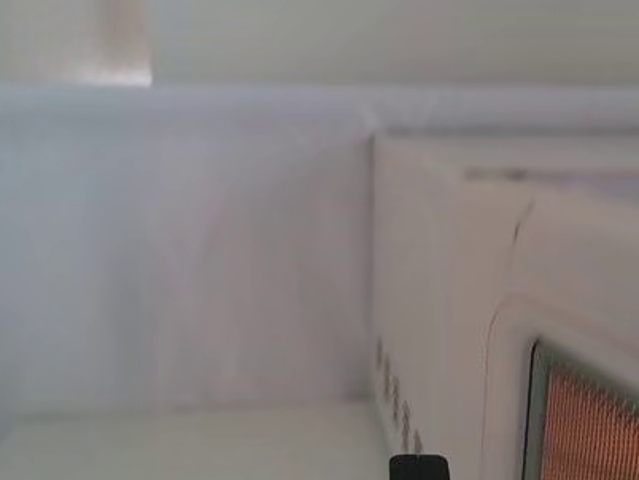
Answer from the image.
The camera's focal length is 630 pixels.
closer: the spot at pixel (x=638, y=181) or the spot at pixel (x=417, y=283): spot at pixel (x=638, y=181)
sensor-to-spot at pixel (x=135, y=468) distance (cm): 50.7
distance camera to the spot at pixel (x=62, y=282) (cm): 56.4
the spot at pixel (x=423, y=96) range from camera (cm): 54.4
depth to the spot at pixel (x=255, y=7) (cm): 60.7
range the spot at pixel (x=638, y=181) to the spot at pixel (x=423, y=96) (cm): 30.0
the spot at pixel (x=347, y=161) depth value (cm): 54.9
